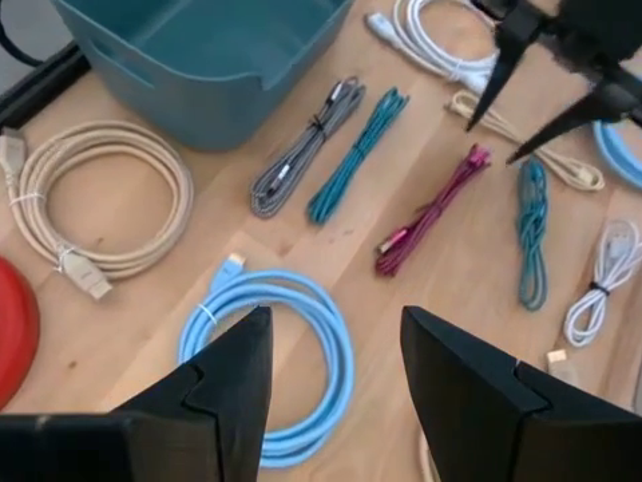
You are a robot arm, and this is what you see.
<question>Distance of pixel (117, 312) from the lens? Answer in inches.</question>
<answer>Looks like 12.6 inches.</answer>
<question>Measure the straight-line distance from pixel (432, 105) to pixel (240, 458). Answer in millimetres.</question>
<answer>I get 441 millimetres.</answer>
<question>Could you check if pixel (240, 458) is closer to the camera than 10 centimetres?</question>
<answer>yes</answer>
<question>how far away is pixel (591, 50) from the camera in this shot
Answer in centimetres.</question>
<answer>30.6 centimetres.</answer>
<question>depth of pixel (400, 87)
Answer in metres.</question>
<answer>0.455 metres, roughly.</answer>
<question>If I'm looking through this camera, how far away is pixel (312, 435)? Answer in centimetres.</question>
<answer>Around 29.9 centimetres.</answer>
